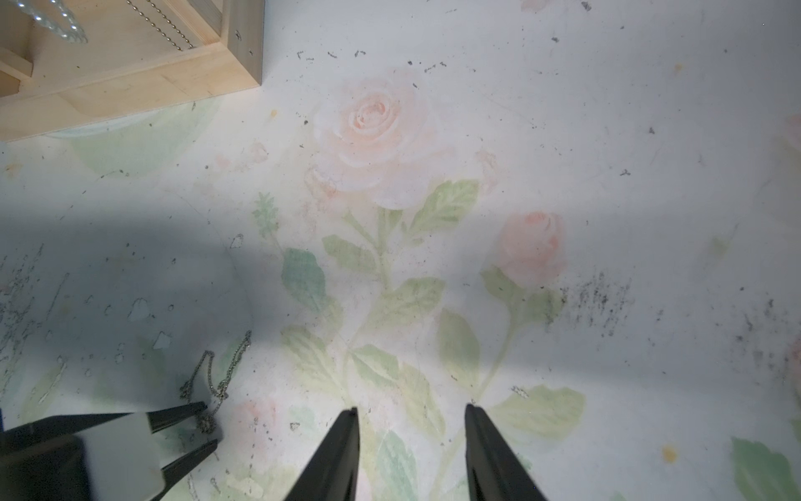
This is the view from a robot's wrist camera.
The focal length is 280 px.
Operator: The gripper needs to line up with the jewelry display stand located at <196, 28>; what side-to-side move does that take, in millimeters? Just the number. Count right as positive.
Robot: -159
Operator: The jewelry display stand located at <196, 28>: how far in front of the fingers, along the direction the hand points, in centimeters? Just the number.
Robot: 19.8
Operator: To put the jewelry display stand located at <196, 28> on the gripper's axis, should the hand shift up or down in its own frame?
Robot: up
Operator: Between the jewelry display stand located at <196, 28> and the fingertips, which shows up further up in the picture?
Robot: the jewelry display stand located at <196, 28>
